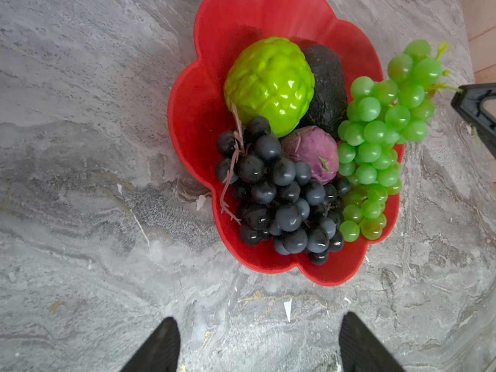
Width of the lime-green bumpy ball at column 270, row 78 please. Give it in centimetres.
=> Approximately 6.6 centimetres.
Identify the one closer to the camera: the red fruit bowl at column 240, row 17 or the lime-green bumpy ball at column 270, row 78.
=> The lime-green bumpy ball.
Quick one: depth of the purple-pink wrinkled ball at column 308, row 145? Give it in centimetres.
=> Approximately 21.8 centimetres.
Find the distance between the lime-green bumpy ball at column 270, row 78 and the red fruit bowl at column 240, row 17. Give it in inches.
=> Approximately 2.7 inches.
